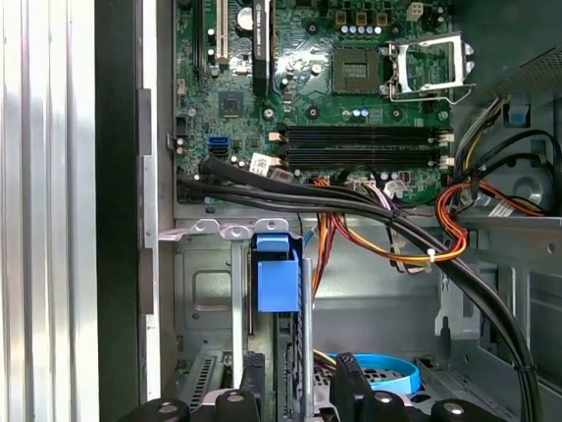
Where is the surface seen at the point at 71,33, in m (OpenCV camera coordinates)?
(-0.188, -0.159, 0.345)

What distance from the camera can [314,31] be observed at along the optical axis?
0.342m

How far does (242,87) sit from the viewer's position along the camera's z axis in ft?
1.106

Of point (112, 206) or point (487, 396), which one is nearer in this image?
point (112, 206)

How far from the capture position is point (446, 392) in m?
0.292

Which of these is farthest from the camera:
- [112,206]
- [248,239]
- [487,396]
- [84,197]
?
[84,197]

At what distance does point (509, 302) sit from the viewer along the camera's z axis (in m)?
0.276

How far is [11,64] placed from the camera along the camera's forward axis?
342mm

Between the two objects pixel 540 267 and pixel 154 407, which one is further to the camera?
pixel 540 267

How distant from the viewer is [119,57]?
0.178 m

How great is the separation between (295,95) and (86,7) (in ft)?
0.671

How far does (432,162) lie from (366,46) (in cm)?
11.8

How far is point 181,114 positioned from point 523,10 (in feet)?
0.870

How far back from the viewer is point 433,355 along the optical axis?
362 mm

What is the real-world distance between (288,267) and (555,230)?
0.163 m

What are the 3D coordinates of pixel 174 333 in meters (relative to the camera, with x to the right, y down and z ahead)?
(-0.090, 0.103, 0.325)

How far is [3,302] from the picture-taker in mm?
340
